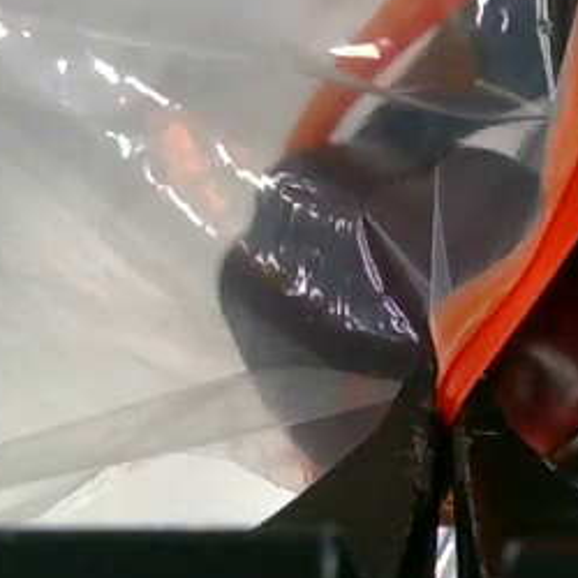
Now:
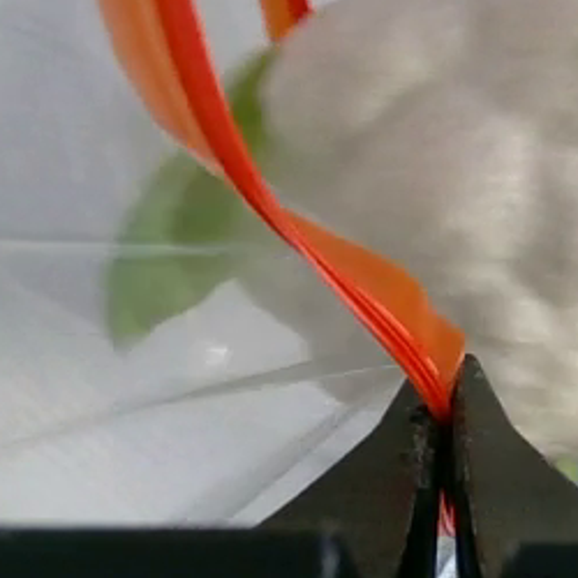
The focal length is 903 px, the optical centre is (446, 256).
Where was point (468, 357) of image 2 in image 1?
moved
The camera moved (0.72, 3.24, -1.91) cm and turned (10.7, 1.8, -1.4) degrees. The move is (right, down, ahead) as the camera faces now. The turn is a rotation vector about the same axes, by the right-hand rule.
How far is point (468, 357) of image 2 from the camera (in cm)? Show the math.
Same point in image 1: it moved, so can't triangulate
Depth by eye ~ 14.8 cm
